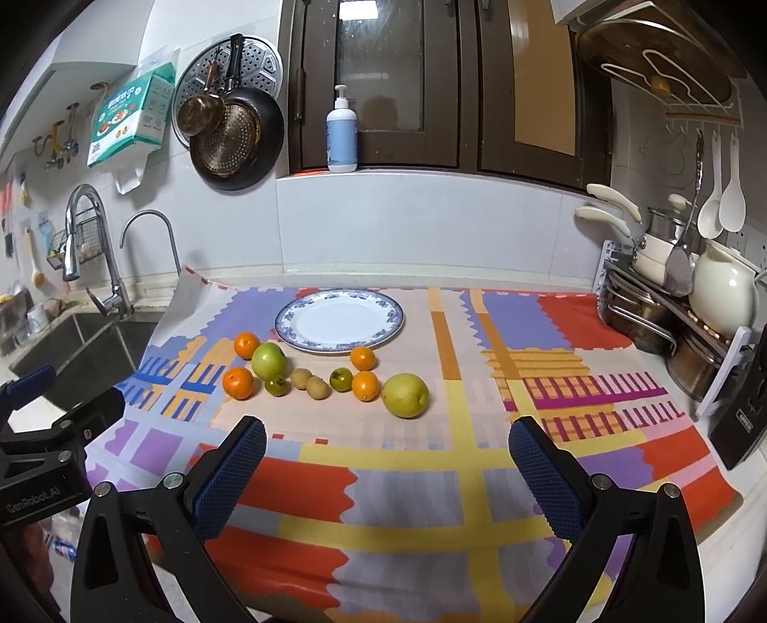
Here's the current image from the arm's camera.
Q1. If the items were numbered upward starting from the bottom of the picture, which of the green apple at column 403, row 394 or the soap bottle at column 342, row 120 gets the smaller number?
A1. The green apple.

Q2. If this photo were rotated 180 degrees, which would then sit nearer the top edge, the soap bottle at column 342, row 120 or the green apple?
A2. The green apple.

